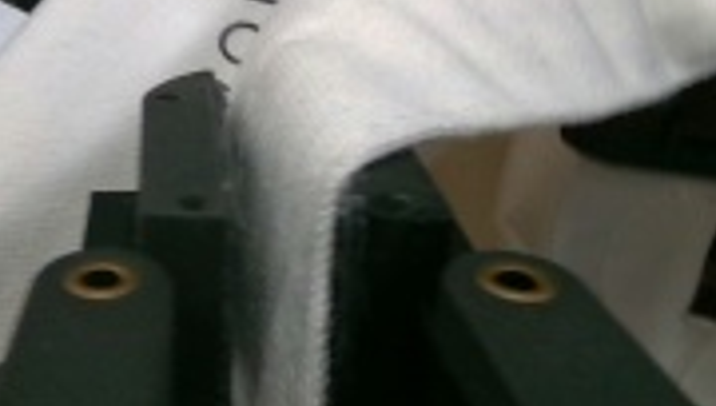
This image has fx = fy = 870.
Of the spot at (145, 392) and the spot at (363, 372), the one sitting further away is the spot at (363, 372).
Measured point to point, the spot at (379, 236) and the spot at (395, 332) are 0.9 cm apart.
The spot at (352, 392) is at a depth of 8.4 cm.
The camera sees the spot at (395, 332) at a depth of 8.2 cm.
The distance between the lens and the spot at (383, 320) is 8.2 cm.
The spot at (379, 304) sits 8.2 cm from the camera.
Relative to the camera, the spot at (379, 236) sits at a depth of 8.1 cm.
